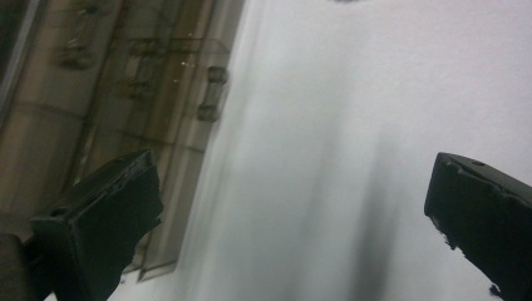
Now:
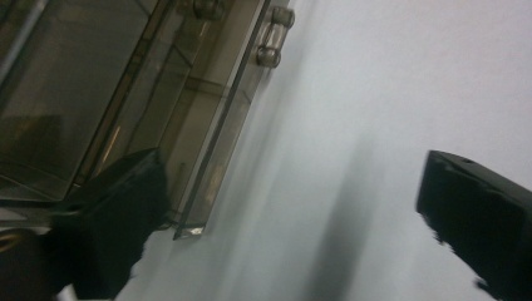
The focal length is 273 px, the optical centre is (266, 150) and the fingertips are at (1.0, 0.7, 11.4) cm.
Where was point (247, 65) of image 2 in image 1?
[193, 123]
